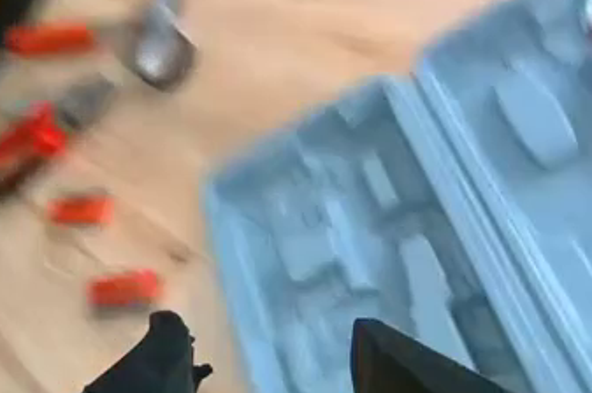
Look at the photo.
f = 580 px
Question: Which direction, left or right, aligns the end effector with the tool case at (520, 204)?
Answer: Right.

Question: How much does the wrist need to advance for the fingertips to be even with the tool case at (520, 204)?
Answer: 6.0 inches.

